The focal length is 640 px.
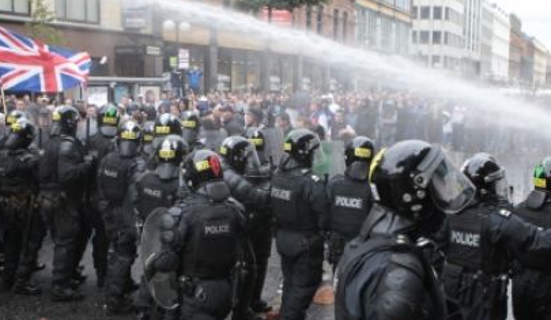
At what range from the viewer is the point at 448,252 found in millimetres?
4925

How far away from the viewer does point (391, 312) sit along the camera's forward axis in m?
2.42

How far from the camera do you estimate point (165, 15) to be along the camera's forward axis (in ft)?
89.1

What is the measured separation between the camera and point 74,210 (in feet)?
23.2

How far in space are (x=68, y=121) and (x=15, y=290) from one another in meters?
2.06

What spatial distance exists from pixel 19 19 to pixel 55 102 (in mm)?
7044

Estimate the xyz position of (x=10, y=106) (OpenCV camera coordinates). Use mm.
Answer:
(-6187, -1234, 14493)

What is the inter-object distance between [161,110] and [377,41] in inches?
1704

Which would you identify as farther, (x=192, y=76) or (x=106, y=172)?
(x=192, y=76)

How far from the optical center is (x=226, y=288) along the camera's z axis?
15.7 feet

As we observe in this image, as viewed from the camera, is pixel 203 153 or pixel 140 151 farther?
pixel 140 151

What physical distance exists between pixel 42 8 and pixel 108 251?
12376 mm

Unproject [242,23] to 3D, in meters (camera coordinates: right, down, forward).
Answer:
(-1.42, -5.91, 27.55)

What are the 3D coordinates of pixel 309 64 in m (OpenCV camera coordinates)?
(2.19, -6.20, 41.60)

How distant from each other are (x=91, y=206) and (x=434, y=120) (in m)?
13.0

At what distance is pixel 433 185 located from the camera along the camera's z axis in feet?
9.03

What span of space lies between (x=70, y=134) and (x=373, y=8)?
159ft

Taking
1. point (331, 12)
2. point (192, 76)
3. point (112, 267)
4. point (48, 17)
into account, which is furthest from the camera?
point (331, 12)

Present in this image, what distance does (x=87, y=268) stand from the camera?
8509mm

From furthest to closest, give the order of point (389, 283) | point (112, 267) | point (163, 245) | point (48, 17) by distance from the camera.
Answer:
point (48, 17), point (112, 267), point (163, 245), point (389, 283)

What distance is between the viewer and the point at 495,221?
4737 millimetres

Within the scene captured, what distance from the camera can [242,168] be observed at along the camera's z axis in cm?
635

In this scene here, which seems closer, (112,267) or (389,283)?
(389,283)
